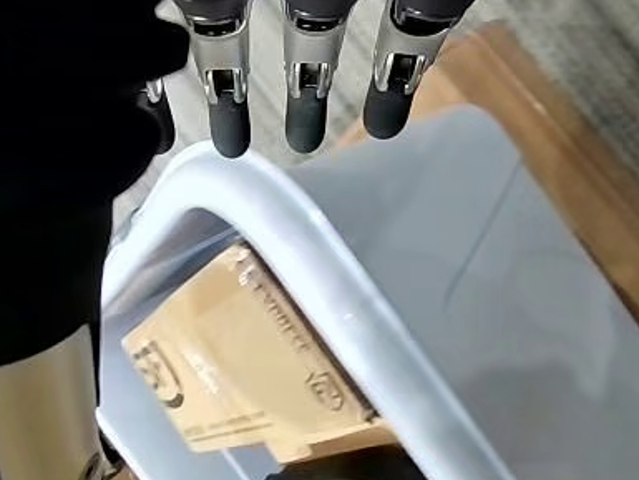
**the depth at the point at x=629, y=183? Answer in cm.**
53cm.

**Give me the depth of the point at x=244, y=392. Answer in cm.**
39cm.

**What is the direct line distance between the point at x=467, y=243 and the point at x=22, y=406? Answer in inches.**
12in.

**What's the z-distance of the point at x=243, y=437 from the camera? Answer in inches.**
17in.

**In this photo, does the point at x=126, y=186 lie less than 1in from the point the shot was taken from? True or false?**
False.

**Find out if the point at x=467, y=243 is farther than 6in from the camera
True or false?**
True.

